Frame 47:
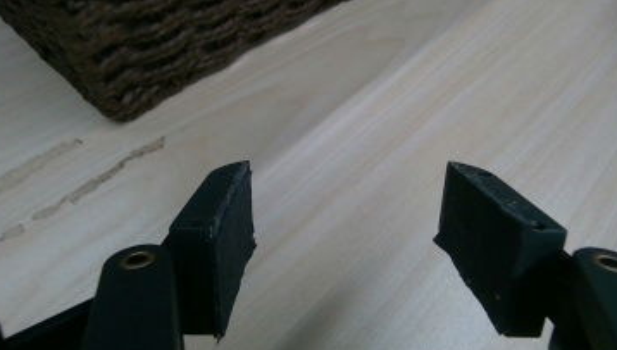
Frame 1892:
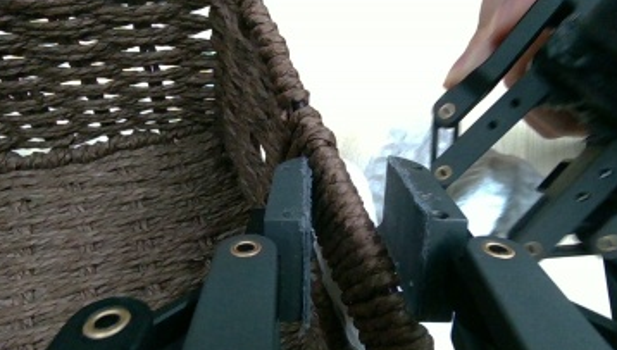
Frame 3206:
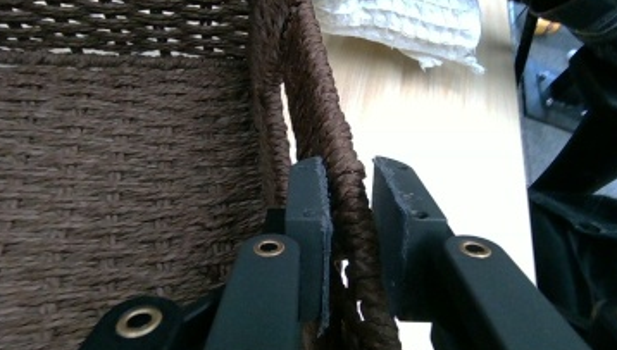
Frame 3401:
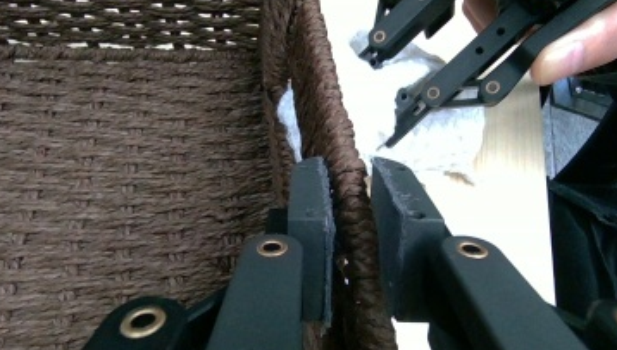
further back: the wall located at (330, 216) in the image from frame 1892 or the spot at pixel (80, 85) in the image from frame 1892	The spot at pixel (80, 85) in the image from frame 1892
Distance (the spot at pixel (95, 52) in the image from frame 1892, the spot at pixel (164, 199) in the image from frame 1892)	8.2 centimeters
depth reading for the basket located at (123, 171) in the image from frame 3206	21.1 centimeters
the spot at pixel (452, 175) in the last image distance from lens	25.5 centimeters
